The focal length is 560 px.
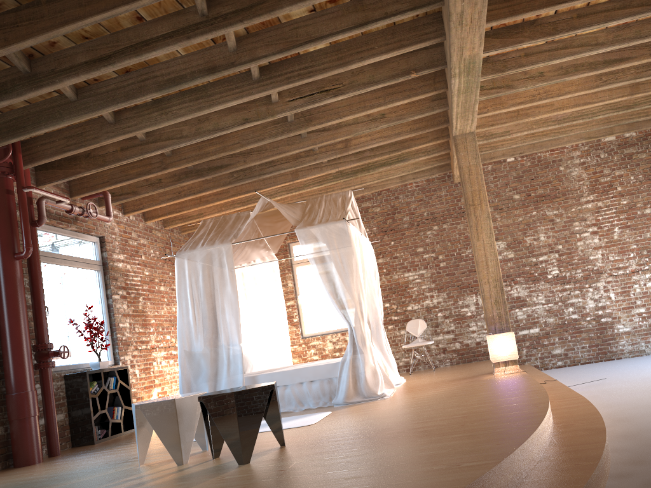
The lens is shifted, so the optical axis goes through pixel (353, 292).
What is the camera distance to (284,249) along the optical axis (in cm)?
1040

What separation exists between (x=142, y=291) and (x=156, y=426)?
15.9 feet

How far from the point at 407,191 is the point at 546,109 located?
2.87m

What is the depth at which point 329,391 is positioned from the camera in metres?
6.46

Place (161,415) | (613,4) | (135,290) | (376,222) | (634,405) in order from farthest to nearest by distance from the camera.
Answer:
(376,222), (135,290), (613,4), (634,405), (161,415)

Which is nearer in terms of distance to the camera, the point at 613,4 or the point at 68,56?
the point at 68,56

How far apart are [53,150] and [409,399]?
4604 mm

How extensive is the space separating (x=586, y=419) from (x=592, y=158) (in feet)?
21.7

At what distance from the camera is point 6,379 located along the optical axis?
555 cm

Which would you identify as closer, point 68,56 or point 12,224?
point 68,56

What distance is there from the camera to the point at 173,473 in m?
3.82

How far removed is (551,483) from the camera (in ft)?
9.14

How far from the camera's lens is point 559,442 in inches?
142

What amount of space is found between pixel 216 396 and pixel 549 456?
2172 mm

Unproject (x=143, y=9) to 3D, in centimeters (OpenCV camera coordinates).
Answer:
(-164, -221, 437)

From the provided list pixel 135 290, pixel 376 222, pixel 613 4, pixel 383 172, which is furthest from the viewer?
pixel 376 222

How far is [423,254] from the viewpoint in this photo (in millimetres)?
9923

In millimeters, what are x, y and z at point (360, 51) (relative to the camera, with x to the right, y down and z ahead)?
(55, -2325, 5399)

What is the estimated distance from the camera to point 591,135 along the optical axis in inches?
372

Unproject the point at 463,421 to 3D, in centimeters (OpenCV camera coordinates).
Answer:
(79, 93, 402)

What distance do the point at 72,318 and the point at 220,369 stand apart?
201cm

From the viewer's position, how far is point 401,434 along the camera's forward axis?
3.91 metres

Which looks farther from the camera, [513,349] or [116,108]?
[513,349]
